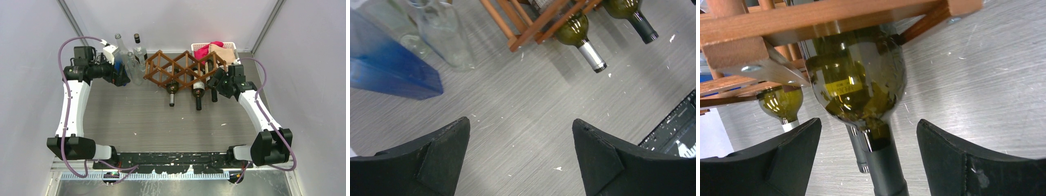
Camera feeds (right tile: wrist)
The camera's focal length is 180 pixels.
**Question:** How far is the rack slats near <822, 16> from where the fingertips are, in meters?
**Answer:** approximately 0.095m

